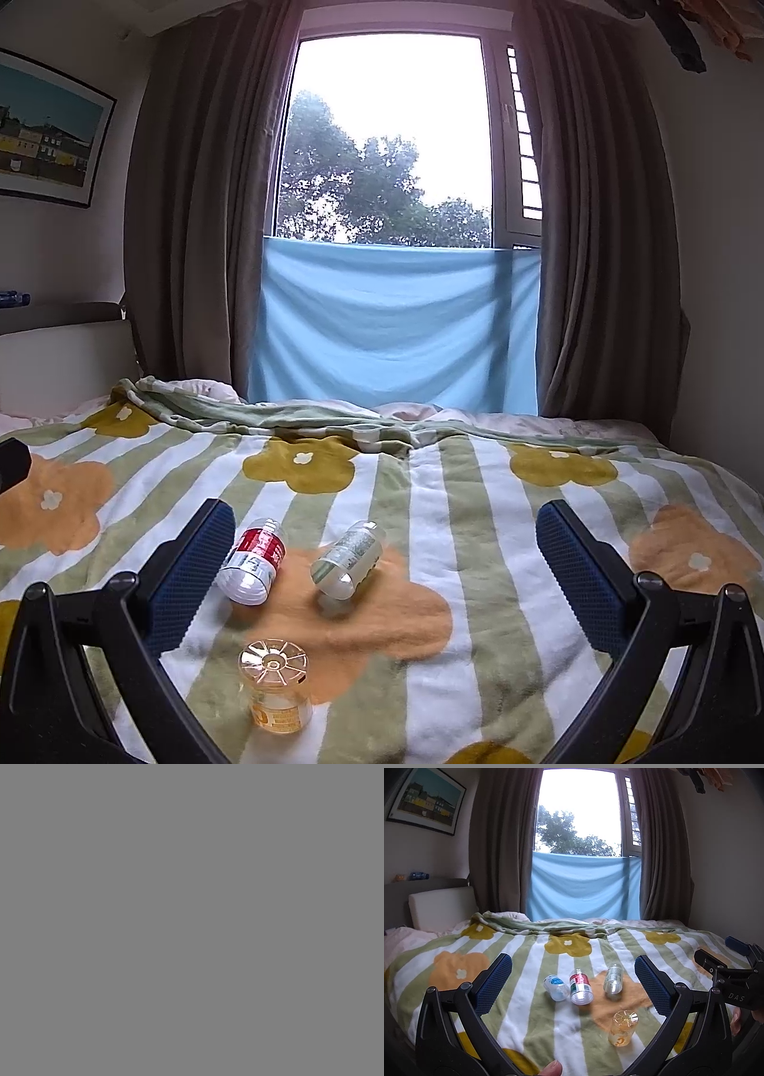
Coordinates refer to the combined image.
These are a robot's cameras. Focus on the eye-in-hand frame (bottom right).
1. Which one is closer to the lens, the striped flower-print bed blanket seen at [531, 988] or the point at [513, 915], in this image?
the striped flower-print bed blanket seen at [531, 988]
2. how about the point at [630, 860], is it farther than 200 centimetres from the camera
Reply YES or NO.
NO
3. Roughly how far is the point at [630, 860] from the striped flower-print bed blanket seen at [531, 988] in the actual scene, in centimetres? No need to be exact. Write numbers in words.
one hundred thirty centimetres
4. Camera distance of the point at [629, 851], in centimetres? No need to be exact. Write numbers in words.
one hundred nineteen centimetres
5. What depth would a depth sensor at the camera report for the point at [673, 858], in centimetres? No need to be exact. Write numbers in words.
ninety-eight centimetres
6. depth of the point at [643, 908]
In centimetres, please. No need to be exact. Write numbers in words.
one hundred thirteen centimetres
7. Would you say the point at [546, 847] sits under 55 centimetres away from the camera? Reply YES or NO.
NO
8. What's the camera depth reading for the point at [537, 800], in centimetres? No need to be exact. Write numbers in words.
one hundred three centimetres
